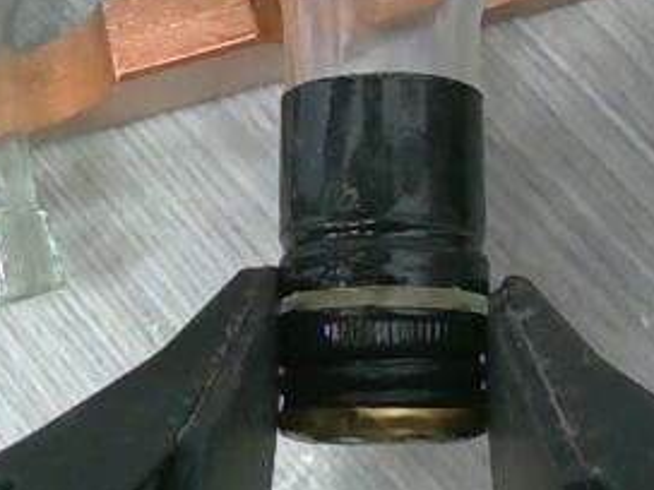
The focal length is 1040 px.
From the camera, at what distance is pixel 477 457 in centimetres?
20.8

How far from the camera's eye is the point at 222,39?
0.18 metres

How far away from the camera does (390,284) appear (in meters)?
0.13

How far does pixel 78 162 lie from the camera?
223mm

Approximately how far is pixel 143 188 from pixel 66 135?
0.062 feet

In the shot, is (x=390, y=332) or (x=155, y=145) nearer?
(x=390, y=332)

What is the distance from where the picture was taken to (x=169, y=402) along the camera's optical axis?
0.322 ft

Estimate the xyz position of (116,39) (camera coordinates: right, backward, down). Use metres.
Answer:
(-0.037, -0.187, -0.037)

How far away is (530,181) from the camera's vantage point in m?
0.21

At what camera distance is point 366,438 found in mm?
134

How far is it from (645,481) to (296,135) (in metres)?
0.08

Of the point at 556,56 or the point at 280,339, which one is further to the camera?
the point at 556,56

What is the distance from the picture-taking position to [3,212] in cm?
18.9

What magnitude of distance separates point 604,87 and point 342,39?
0.282 feet

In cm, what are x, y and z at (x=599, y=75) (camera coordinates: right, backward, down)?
(5.6, -20.6, -3.4)

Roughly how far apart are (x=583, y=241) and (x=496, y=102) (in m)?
0.03

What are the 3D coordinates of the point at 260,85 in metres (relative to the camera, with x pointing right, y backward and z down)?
(-0.013, -0.213, -0.033)

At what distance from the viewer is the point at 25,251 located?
0.19 metres
